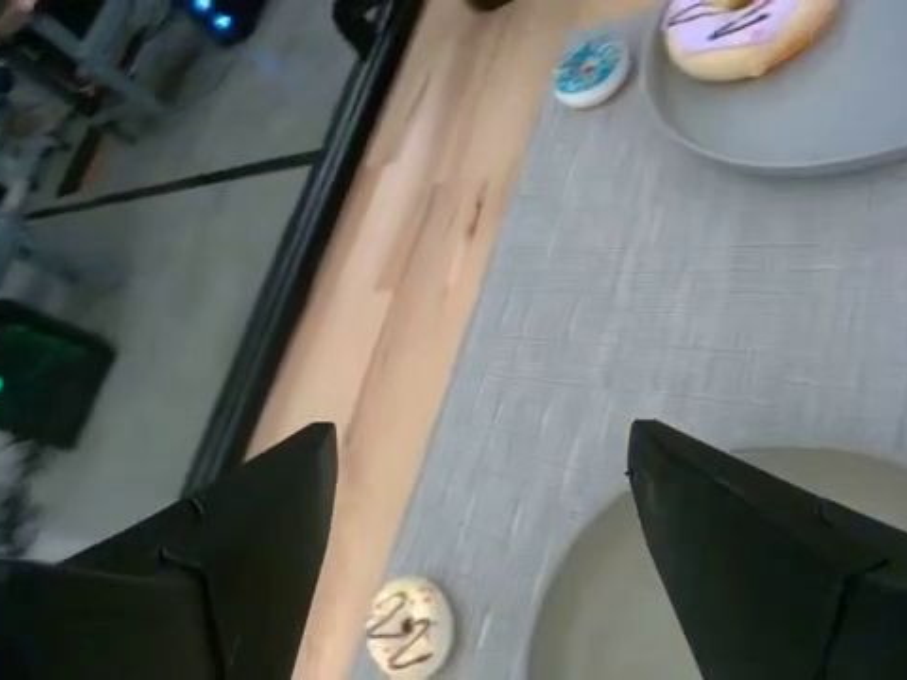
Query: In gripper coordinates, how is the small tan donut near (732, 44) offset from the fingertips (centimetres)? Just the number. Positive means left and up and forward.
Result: -14.1, 9.5, 24.6
